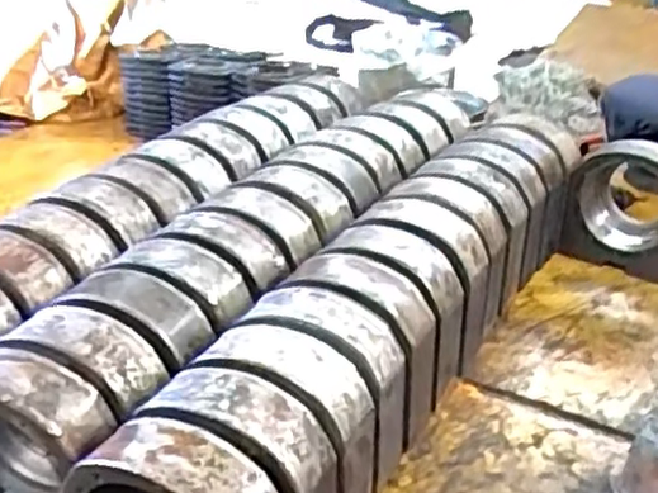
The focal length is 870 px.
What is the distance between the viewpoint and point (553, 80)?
2397 mm

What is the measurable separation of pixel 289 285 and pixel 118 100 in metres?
1.30

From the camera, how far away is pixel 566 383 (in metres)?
1.33

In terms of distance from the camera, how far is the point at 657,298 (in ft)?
5.05

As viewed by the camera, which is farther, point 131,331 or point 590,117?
point 590,117

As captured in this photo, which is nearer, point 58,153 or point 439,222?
point 439,222

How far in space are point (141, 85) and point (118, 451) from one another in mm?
1523

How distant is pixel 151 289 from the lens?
1.12 m

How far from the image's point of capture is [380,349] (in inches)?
41.91

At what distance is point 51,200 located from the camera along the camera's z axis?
1.34 meters

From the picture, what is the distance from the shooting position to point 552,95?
236.4cm

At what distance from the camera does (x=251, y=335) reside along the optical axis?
3.422 feet

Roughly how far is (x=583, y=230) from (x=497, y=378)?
0.48m

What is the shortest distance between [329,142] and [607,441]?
70.2 centimetres

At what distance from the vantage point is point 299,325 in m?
1.05

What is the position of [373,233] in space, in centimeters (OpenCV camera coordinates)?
(6.5, -1.9, 127.1)

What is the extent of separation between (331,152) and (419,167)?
15.6 centimetres

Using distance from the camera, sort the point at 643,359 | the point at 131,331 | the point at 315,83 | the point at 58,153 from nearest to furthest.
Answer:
the point at 131,331 < the point at 643,359 < the point at 315,83 < the point at 58,153

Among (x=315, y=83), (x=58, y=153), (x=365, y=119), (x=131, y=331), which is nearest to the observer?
(x=131, y=331)

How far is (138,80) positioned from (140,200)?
3.024 ft

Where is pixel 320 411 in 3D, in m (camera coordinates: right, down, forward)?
(-0.010, 0.184, 0.969)

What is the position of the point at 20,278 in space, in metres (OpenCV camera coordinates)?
(-0.411, 0.042, 1.179)

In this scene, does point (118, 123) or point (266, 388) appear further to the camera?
point (118, 123)
